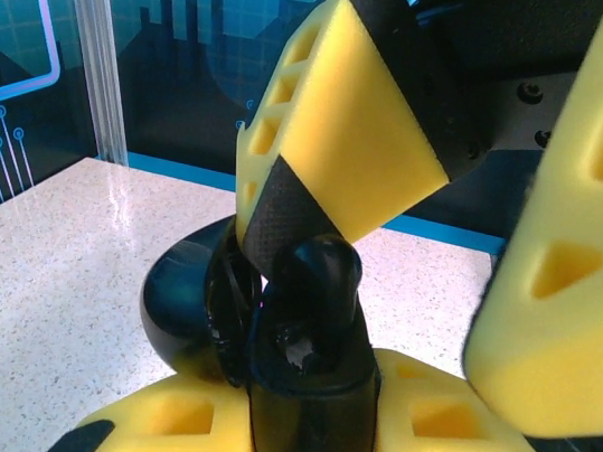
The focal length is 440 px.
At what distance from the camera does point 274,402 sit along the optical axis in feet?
0.212

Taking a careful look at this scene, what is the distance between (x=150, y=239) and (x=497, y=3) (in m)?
0.565

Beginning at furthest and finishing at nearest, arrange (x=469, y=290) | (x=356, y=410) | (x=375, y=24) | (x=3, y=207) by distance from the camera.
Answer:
(x=3, y=207)
(x=469, y=290)
(x=375, y=24)
(x=356, y=410)

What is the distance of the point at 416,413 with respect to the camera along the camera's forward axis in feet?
0.220

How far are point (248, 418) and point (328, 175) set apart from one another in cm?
5.3

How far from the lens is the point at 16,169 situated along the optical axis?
65.4cm

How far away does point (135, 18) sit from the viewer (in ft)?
2.285

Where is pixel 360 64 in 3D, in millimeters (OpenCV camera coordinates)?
(14, -37, 99)

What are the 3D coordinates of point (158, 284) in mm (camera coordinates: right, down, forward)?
(-25, 10, 77)

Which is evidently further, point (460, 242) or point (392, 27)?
point (460, 242)

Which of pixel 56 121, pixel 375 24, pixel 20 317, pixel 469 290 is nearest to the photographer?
pixel 375 24

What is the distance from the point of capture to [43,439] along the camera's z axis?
361 mm

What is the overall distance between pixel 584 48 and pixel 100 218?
2.110 feet

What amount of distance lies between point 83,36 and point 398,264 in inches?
24.30

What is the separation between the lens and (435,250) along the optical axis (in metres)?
0.641

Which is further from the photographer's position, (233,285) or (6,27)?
(6,27)

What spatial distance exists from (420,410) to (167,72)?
763mm

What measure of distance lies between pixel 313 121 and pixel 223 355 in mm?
51

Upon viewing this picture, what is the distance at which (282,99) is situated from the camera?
10.3cm

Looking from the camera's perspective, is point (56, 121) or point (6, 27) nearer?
point (6, 27)

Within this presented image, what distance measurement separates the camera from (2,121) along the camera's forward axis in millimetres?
613

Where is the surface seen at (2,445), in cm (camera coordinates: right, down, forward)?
(-23.9, 17.6, 35.4)

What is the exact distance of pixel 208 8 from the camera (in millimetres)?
655
